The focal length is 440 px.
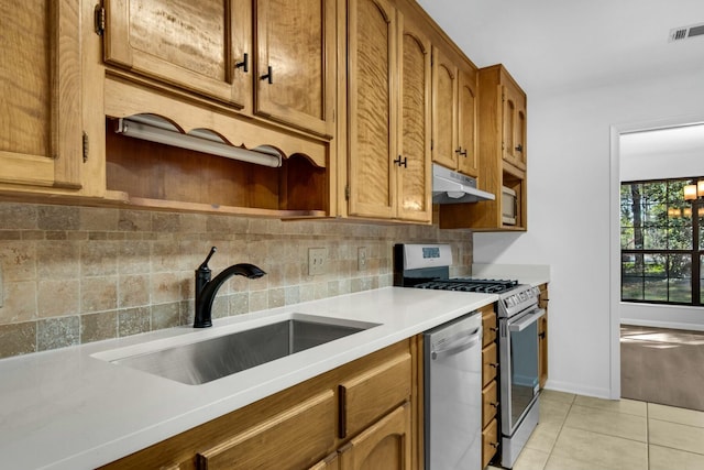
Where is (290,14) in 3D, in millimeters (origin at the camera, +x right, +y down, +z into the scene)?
(-196, -705, 1422)

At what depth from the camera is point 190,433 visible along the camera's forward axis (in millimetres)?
768

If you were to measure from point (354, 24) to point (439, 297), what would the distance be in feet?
4.14

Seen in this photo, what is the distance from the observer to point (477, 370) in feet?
6.51

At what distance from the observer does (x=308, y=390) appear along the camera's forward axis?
1.05 meters

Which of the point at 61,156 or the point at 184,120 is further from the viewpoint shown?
the point at 184,120

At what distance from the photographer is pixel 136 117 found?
1131 millimetres

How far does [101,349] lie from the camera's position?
1146mm

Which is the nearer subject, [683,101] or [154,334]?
[154,334]

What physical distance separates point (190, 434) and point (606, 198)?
3.26 m

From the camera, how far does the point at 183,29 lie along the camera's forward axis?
3.57ft

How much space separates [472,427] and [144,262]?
58.6 inches

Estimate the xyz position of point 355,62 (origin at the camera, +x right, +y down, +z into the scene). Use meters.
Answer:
(0.01, -0.67, 1.72)

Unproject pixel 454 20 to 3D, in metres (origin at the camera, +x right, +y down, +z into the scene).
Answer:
(0.54, -1.12, 2.31)

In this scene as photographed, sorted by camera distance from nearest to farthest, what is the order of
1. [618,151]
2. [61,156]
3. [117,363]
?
1. [61,156]
2. [117,363]
3. [618,151]

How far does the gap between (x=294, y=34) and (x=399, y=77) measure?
697mm

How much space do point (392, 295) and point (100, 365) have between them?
1440 millimetres

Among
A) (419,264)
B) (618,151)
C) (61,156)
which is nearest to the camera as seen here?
(61,156)

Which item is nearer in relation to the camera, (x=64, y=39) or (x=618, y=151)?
(x=64, y=39)

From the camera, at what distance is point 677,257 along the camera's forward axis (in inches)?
229

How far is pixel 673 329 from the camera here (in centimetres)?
564

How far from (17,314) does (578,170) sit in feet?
11.1

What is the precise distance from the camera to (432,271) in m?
2.88
